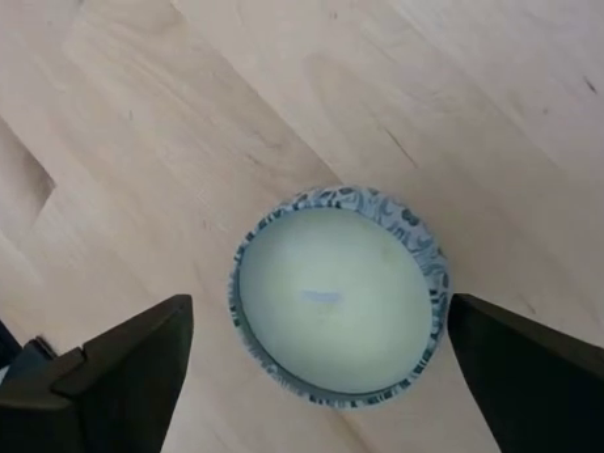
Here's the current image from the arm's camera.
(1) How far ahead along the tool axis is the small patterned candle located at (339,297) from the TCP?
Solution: Looks like 0.3 inches.
